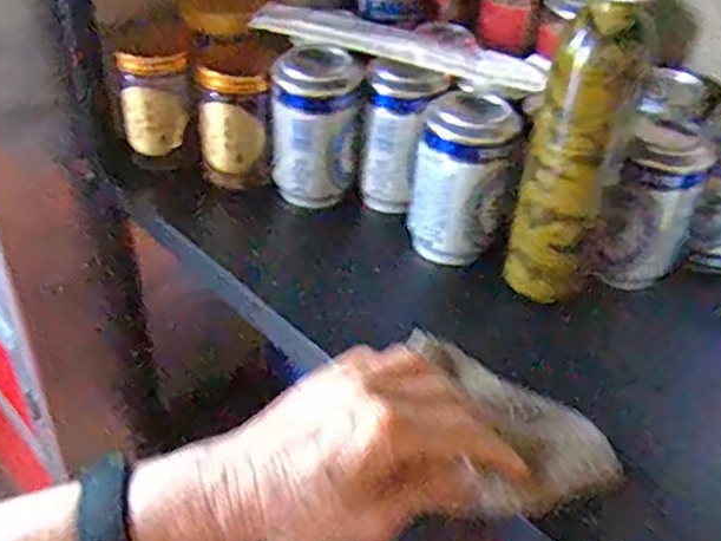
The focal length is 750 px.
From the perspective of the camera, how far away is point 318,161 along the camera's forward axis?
56.4 centimetres

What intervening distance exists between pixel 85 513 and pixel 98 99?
0.375 m

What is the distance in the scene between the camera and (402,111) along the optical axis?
54.5 cm

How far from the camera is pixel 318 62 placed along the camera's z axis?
1.788ft

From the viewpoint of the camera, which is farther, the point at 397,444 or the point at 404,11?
the point at 404,11

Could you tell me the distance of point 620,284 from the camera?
537 mm

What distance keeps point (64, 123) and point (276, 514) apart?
415 millimetres

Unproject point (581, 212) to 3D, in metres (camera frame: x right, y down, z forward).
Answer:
(0.140, -0.037, 0.479)

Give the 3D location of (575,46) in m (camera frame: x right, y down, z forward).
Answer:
(0.122, -0.127, 0.429)

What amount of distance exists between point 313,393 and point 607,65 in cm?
24.5

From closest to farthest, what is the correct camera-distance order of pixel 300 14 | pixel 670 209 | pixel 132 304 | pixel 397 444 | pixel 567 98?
1. pixel 397 444
2. pixel 567 98
3. pixel 670 209
4. pixel 300 14
5. pixel 132 304

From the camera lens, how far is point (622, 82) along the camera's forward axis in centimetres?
43.1

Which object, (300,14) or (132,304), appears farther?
(132,304)

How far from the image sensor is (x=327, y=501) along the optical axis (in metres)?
0.354

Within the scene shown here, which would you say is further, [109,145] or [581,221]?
[109,145]

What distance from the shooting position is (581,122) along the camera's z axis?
443mm

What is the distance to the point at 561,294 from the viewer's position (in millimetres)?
532

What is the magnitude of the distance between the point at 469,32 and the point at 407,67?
0.078 metres

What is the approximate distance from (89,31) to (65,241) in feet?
0.675

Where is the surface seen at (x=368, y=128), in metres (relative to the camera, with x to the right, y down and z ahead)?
(0.006, -0.106, 0.562)

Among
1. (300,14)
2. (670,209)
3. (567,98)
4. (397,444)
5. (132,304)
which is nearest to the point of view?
(397,444)

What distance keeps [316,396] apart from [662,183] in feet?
0.892

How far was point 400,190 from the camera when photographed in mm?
575
